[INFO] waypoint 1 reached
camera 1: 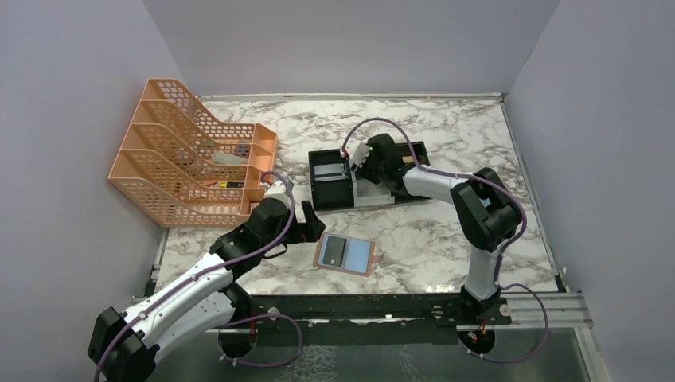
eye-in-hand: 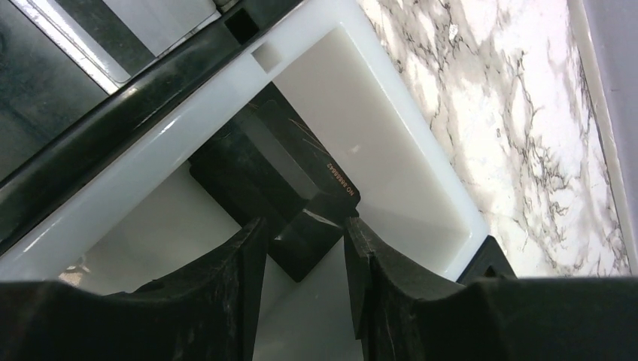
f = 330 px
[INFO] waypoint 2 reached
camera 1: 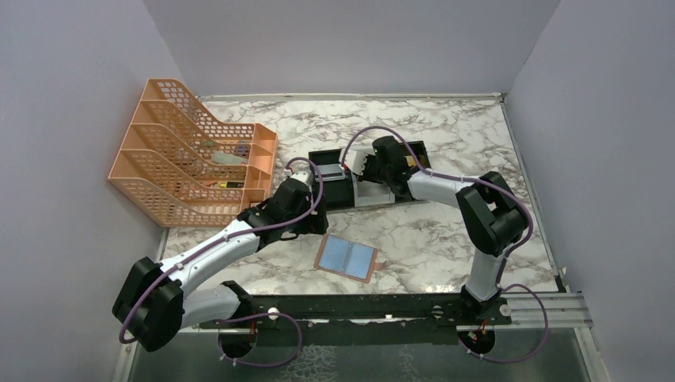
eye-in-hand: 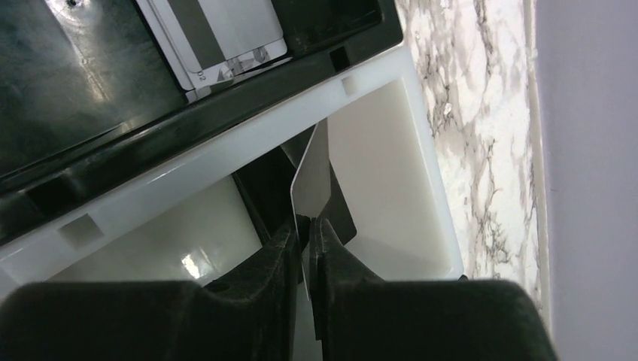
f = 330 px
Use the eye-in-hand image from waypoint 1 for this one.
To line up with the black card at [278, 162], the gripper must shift left.
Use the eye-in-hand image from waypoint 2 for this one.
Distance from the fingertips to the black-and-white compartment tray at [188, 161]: 73 mm.
